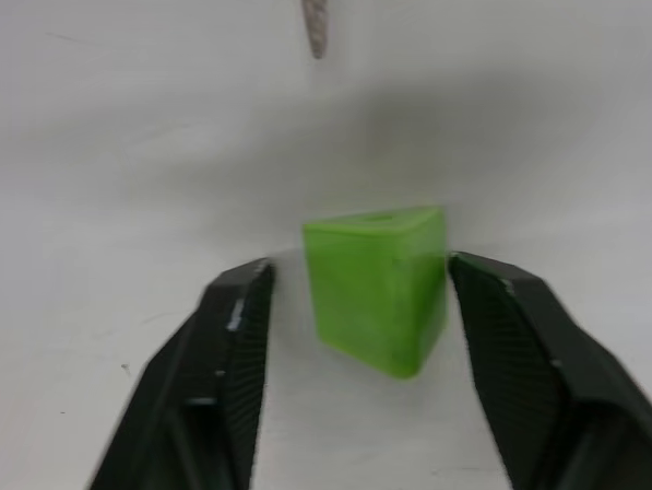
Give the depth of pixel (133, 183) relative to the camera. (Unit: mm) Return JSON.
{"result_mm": 95}
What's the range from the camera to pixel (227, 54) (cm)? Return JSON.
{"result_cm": 9.0}
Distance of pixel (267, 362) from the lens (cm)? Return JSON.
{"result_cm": 9.4}
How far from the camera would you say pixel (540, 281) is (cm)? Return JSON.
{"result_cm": 8.0}
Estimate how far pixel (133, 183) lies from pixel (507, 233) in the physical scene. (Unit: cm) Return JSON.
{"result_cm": 8.4}
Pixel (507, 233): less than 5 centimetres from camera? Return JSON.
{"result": false}
